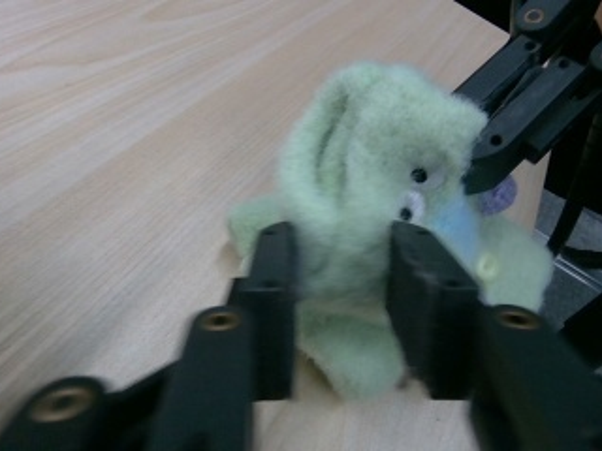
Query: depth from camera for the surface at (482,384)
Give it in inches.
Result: The camera is 2.6 inches from the surface at (482,384).
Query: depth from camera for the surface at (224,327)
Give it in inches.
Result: The camera is 2.6 inches from the surface at (224,327).
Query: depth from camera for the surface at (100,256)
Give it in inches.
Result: The camera is 5.8 inches from the surface at (100,256).
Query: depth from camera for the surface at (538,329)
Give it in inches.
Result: The camera is 2.5 inches from the surface at (538,329).
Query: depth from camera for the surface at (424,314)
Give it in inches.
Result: The camera is 2.9 inches from the surface at (424,314).
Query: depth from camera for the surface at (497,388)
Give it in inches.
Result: The camera is 2.3 inches from the surface at (497,388).
